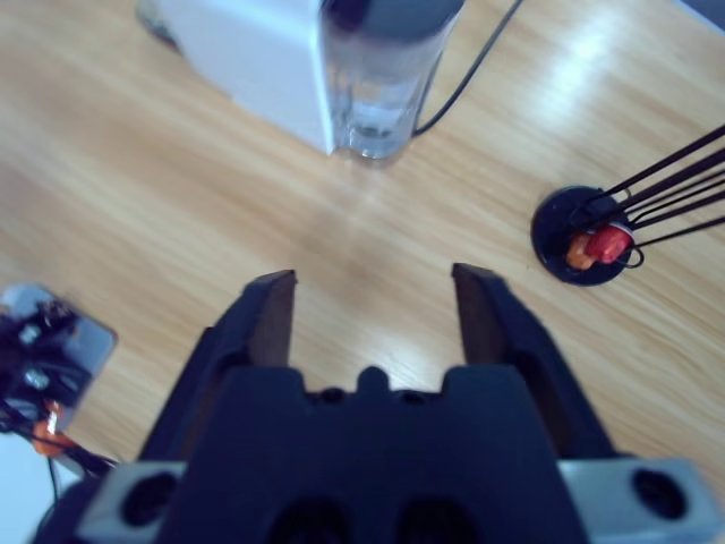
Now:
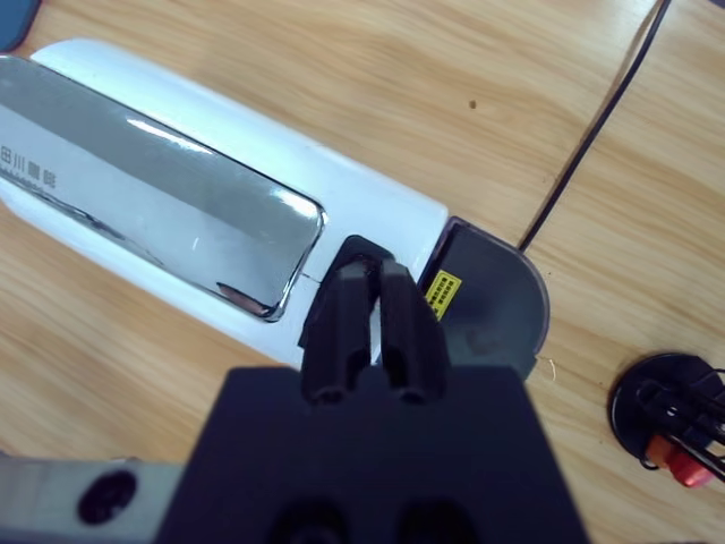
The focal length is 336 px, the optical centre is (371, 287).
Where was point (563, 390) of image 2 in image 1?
[494, 218]
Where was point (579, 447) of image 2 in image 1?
[510, 272]
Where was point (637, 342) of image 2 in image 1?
[551, 180]
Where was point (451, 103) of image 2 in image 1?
out of view
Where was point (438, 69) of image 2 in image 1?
out of view
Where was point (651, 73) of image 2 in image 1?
out of view
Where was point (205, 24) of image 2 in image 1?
out of view
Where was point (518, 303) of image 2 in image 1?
out of view
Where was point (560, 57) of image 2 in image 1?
out of view
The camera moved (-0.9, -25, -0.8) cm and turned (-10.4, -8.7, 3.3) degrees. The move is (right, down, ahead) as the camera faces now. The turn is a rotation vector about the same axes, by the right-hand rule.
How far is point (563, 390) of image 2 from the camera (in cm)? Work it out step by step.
In image 1: (494, 218)
Lens distortion: small
With the camera's turn undone = (494, 218) rotated by (10.4, 8.7, -3.3) degrees = (559, 134)
Disparity in y = 134 - 390 = -256 px
Pixels from centre = 134 - 287 = -153 px
Depth = (focal length × move down - pixels from centre × move ahead) / disparity = (336 × (-25) - (-153) × (-0.8)) / (-256) = (-8400 - 122.4) / (-256) = -8522.4 / (-256) = 33.3 cm
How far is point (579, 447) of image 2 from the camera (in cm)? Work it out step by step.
In image 1: (510, 272)
Lens distortion: small
With the camera's turn undone = (510, 272) rotated by (10.4, 8.7, -3.3) degrees = (576, 195)
Disparity in y = 195 - 447 = -252 px
Pixels from centre = 195 - 287 = -92 px
Depth = (focal length × move down - pixels from centre × move ahead) / disparity = (336 × (-25) - (-92) × (-0.8)) / (-252) = (-8400 - 73.6) / (-252) = -8473.6 / (-252) = 33.6 cm
